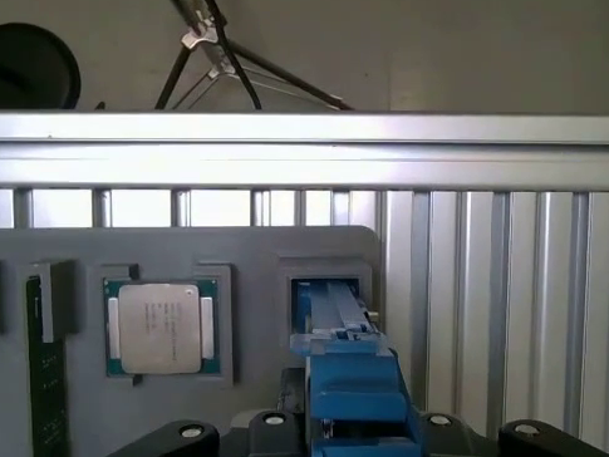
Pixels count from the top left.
Q1. Along the viewing direction, how far away is the green memory stick located at <45, 396>? Measure in cm.
A1. 22.5

Q2. In this picture, how far from the camera is the square silver processor chip located at <158, 327>? Measure in cm.
A2. 22.7

Q3. Please determine how far apart the green memory stick located at <45, 396> and the fixture located at <251, 258> are. Measure in cm.
A3. 11.4

